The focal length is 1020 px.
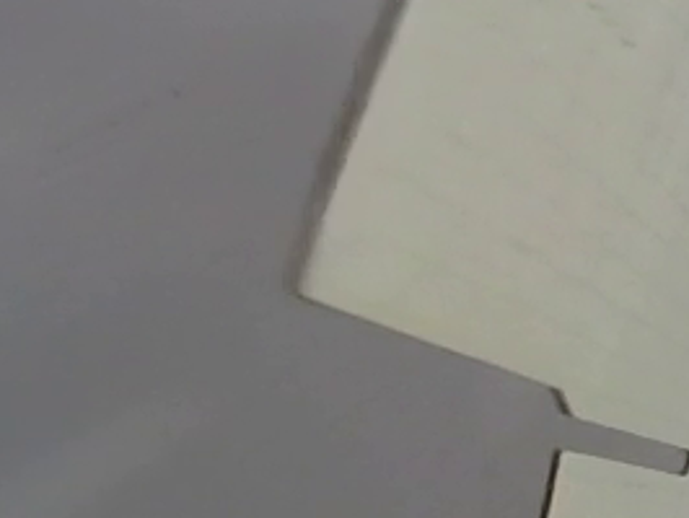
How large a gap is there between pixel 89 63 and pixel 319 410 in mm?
125

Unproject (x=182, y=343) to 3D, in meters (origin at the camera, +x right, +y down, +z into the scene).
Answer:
(-0.041, 0.022, 0.276)

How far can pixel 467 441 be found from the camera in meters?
0.293

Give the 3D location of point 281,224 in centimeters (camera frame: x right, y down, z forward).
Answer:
(-1.8, -1.0, 31.1)

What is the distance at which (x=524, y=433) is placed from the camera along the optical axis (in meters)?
0.303

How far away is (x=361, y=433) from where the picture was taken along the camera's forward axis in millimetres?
282

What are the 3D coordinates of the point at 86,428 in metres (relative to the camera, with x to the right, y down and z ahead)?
(-0.060, 0.040, 0.253)

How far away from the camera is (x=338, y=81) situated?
35.7 cm

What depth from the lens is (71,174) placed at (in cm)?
29.2

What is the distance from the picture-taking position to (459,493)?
0.283 metres

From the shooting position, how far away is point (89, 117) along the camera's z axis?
305 mm

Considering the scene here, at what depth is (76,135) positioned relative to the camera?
30.0 cm

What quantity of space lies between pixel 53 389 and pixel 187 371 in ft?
0.109

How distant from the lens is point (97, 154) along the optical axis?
0.299m
